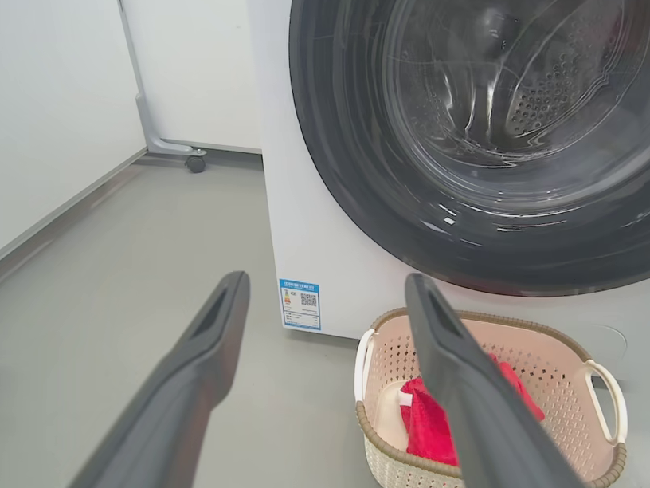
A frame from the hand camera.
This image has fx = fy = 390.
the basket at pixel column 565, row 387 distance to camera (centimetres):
47.3
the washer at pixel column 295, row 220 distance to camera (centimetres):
51.6
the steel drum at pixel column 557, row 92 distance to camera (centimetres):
39.1
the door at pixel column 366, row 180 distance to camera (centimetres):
43.0
